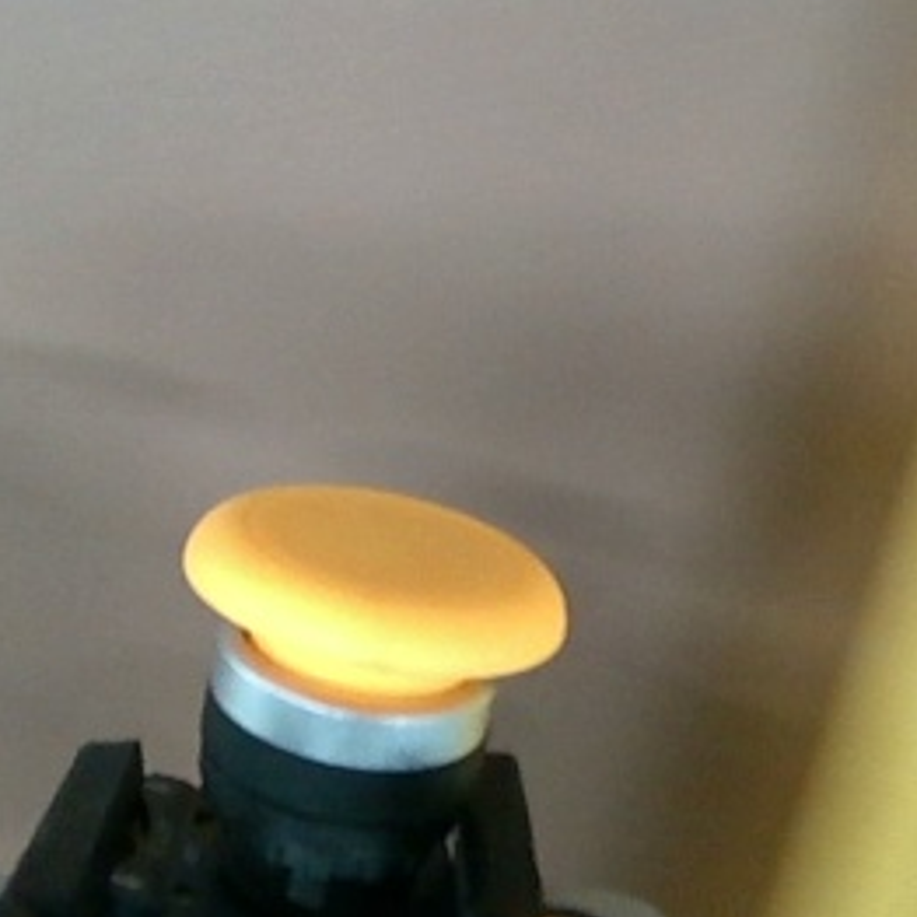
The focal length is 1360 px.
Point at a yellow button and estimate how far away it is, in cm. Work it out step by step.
Position in the image: (390, 600)
Edges: (201, 596), (561, 596)
Apparent span = 561 - 201 = 360 px
Physical span ≈ 3.7 cm
Distance = focal length · physical span / apparent span = 1360 · 3.7 / 360 = 14.0 cm
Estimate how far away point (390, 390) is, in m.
0.213
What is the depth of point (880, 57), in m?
0.198
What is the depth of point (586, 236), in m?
0.206
